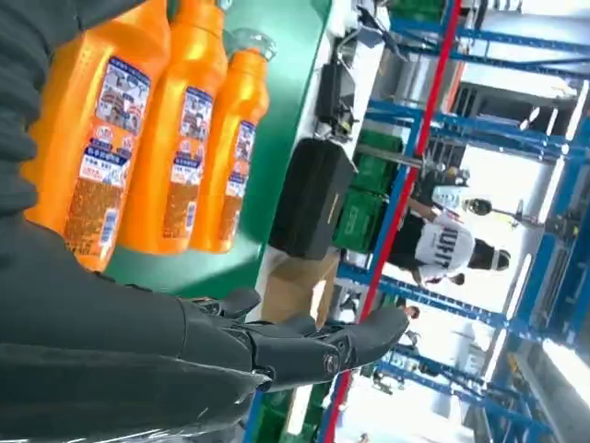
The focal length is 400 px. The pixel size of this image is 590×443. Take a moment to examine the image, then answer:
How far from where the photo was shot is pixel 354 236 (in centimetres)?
256.6

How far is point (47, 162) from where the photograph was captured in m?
0.304

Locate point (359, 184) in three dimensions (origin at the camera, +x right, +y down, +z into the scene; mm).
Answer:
(416, -238, 2539)

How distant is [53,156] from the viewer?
0.305 m

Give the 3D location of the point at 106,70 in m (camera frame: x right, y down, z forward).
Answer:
(-0.151, -0.121, 0.323)

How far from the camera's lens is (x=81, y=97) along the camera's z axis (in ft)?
1.028

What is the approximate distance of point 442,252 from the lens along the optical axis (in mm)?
2725

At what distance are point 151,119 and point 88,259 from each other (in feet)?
0.492

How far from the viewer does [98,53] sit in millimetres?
319

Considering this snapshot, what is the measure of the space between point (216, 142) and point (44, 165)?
22.9cm

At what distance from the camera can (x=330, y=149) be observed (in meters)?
0.842

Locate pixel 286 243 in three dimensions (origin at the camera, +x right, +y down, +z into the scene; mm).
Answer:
(-18, 46, 853)

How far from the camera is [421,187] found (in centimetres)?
388.0

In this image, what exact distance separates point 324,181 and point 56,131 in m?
0.586

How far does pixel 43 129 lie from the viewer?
0.308m
